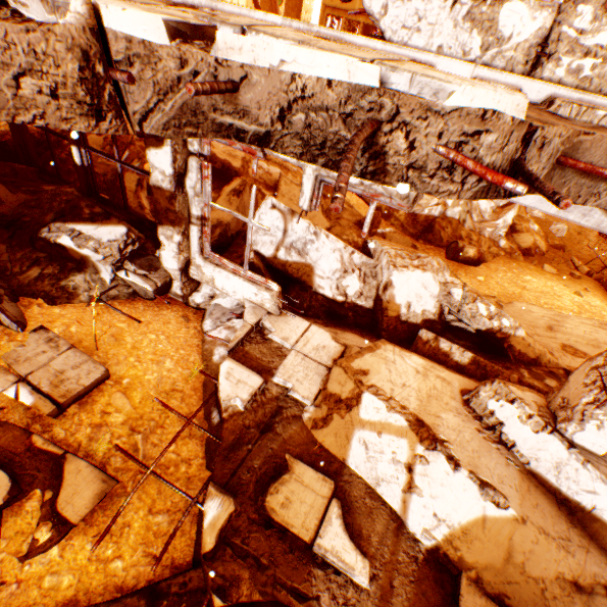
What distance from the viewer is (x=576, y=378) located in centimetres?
317

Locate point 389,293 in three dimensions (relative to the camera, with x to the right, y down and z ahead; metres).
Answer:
(1.30, -0.15, 4.95)

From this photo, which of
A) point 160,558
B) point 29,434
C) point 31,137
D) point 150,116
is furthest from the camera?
point 31,137

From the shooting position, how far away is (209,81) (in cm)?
113

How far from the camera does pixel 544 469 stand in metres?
3.08

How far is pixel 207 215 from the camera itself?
4.11 metres

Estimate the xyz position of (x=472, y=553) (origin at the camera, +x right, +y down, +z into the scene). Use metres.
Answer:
(1.38, 2.03, 2.65)

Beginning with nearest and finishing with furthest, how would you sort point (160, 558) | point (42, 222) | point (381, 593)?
point (381, 593)
point (160, 558)
point (42, 222)

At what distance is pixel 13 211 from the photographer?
4.39 metres

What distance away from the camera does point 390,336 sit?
201 inches

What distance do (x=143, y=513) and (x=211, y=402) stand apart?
4.15ft

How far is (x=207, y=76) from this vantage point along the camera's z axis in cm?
112

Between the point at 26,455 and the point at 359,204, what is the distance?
905 centimetres

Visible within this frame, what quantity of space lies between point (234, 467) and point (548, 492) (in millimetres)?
2901

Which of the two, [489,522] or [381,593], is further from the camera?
[489,522]

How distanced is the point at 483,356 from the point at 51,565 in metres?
5.45

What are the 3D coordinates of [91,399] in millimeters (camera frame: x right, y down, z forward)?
(-2239, 1014, 3437)

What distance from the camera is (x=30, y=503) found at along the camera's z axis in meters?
2.78

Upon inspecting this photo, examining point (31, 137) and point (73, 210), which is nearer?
point (73, 210)

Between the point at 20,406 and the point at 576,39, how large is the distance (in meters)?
5.22

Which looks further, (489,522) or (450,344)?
(450,344)

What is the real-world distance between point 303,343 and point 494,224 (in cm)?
925

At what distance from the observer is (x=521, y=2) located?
194 centimetres
